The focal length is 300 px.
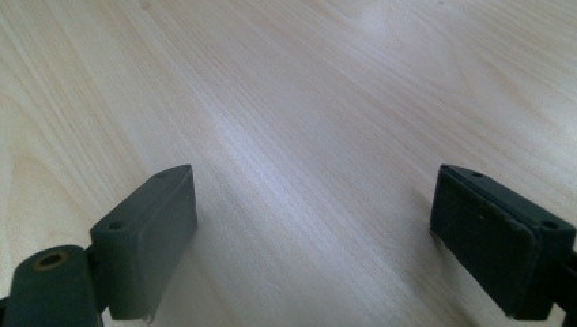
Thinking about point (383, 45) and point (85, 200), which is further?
point (383, 45)

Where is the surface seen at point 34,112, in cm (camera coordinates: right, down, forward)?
(-10.9, -2.2, 12.7)

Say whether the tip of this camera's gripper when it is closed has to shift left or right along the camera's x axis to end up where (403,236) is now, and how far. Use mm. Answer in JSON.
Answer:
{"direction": "right", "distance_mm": 30}

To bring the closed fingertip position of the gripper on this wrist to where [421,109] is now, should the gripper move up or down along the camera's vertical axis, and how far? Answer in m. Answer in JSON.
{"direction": "up", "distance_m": 0.029}

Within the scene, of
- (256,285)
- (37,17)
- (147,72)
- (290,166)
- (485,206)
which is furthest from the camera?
(37,17)

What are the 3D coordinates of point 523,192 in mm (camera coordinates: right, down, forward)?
(86, 11, 107)

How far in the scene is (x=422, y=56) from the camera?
14.1 centimetres

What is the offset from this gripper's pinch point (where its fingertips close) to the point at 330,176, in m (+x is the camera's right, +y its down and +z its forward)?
(0.007, -0.002, -0.001)

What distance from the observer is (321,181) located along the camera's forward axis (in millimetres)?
110

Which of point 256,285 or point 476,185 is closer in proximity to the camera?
point 476,185

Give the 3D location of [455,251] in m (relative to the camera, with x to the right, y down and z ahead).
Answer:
(0.045, 0.024, 0.080)

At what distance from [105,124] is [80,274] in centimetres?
8.6

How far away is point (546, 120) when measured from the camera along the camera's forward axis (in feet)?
0.403

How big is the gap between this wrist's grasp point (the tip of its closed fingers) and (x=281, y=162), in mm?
13

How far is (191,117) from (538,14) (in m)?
0.186

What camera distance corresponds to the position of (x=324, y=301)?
3.58 inches

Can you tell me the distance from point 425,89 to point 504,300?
94 mm

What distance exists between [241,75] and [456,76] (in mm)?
99

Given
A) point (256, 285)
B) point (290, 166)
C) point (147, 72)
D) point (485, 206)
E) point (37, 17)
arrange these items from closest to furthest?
point (485, 206) → point (256, 285) → point (290, 166) → point (147, 72) → point (37, 17)

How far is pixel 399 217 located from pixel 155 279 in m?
0.079

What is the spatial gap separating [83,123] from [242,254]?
3.50 inches

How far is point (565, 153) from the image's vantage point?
0.115 m

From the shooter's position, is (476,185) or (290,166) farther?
(290,166)

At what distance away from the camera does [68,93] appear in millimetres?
132

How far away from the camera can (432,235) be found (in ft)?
0.330

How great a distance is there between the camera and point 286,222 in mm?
103

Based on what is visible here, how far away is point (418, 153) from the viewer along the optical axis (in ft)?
0.380
